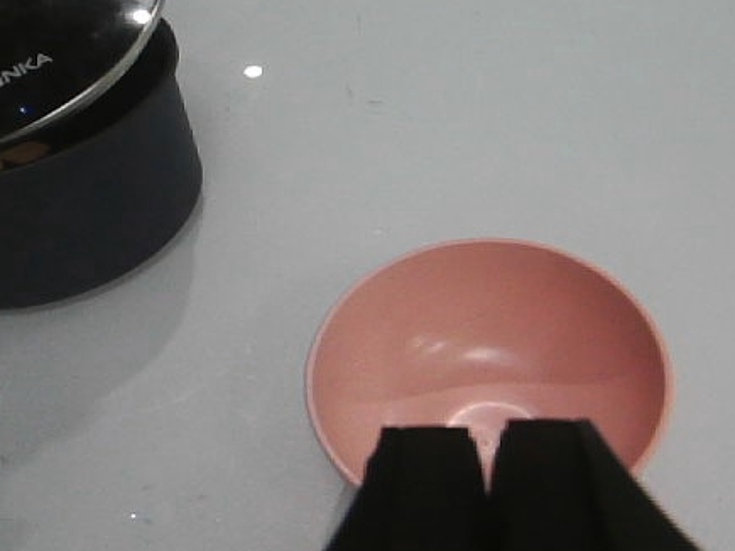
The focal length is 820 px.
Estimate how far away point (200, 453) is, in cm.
36.3
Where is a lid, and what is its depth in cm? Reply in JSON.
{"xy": [46, 9], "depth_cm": 40.6}
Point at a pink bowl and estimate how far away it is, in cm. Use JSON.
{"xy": [470, 333], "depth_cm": 39.3}
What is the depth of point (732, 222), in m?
0.459
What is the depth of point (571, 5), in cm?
63.0
